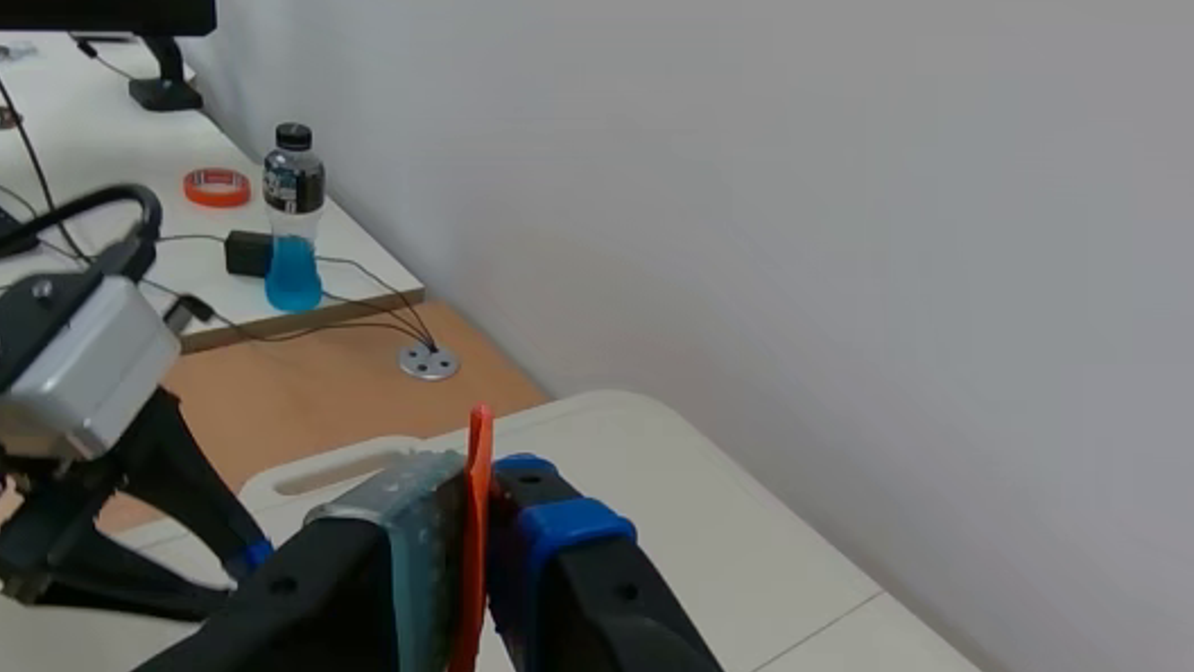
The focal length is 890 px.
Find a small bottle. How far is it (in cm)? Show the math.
Position in the image: (295, 179)
Edges: (295, 123), (295, 311)
Size in the image = 311 - 123 = 188 px
Actual size ~ 22.4 cm
Distance from the camera = focal length * actual size / size in the image = 890 * 22.4 / 188 = 106.0 cm
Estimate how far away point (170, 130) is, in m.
1.411
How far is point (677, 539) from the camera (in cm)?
61.7
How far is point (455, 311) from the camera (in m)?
1.184
